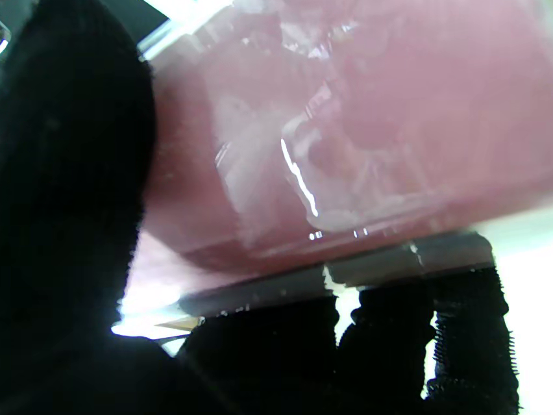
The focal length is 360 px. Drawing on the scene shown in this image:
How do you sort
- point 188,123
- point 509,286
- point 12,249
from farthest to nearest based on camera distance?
1. point 509,286
2. point 188,123
3. point 12,249

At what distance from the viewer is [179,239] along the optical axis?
85mm

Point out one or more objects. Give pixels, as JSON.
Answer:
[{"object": "seasoning bottle", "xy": [363, 118]}]

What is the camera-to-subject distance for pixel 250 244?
8.1 centimetres

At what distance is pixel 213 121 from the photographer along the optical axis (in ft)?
0.252

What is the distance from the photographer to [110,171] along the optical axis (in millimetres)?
60

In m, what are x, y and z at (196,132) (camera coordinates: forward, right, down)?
(0.078, -0.018, -0.017)

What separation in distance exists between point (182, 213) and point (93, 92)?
0.033 meters

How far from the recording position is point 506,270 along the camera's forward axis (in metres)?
0.508

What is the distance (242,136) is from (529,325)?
0.550 metres

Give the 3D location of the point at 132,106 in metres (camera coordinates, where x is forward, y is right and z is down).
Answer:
(0.065, -0.027, -0.019)

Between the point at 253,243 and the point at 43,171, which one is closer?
the point at 43,171

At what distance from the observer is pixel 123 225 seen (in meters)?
0.062

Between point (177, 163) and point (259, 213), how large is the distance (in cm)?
2.2

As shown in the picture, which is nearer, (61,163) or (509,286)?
(61,163)

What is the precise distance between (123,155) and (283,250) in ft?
0.125

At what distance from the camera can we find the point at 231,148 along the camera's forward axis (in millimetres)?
77

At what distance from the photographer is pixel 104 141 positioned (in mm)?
60
